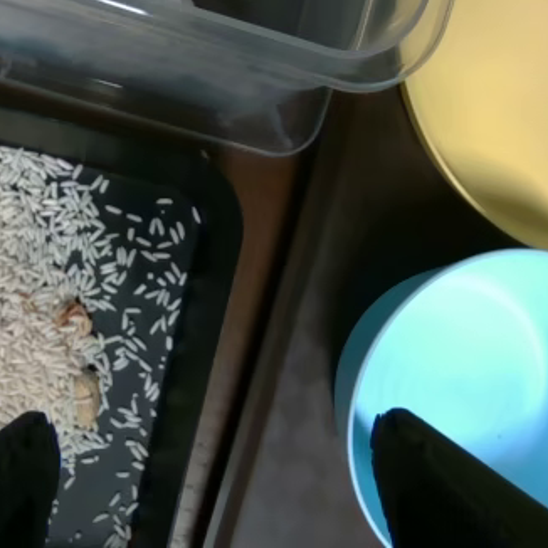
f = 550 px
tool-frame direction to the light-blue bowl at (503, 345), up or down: down
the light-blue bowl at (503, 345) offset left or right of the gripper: 12 cm right
